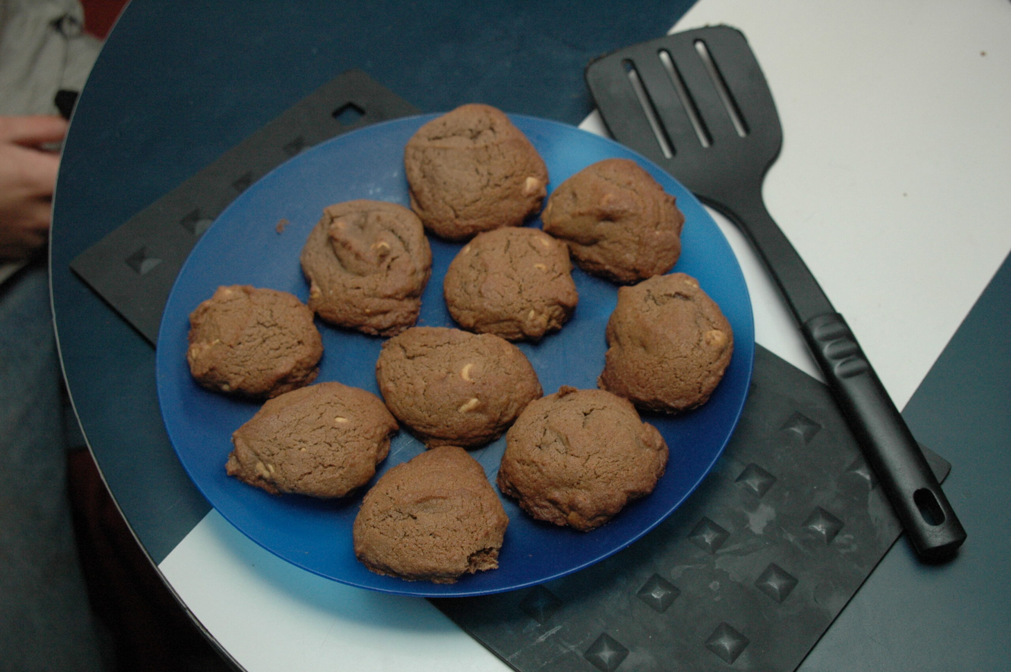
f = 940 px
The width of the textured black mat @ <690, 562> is 16.2cm.
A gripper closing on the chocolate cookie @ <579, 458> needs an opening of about 6.5cm.
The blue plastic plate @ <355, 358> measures 25.4cm across.
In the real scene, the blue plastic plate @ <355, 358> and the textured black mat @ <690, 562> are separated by 16.5cm, point to point.
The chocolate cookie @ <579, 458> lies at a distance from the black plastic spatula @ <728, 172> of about 17.7cm.
